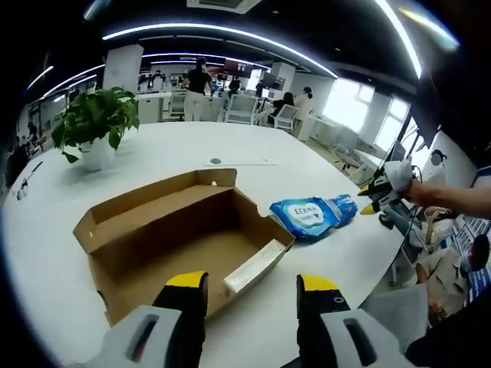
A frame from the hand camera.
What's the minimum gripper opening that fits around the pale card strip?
~3.0cm
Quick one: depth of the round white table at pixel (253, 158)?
~65.8cm
